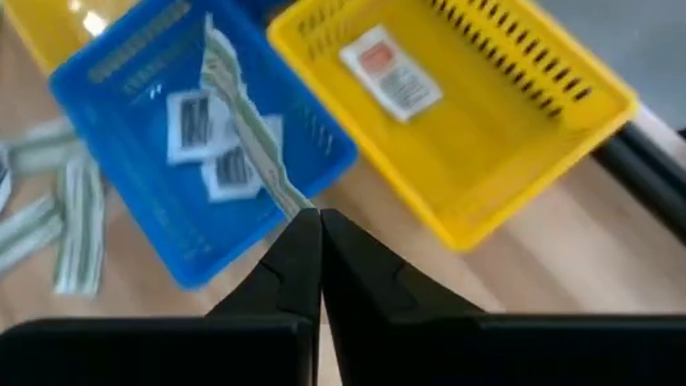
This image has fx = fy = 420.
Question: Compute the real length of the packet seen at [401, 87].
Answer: It comes to about 0.06 metres.

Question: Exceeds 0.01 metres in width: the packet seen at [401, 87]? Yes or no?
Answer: yes

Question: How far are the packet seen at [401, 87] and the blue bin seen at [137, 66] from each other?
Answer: Around 0.17 metres.

